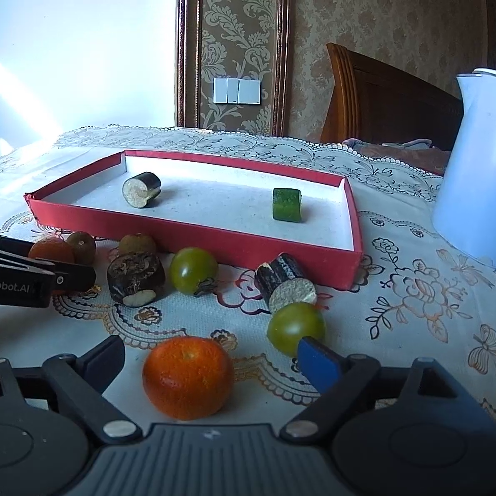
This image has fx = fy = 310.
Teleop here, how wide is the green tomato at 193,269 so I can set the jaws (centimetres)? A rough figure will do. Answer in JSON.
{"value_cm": 3}
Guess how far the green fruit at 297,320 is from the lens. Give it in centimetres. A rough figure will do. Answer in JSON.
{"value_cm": 16}
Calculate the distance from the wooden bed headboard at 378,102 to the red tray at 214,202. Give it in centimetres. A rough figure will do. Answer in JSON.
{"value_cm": 122}
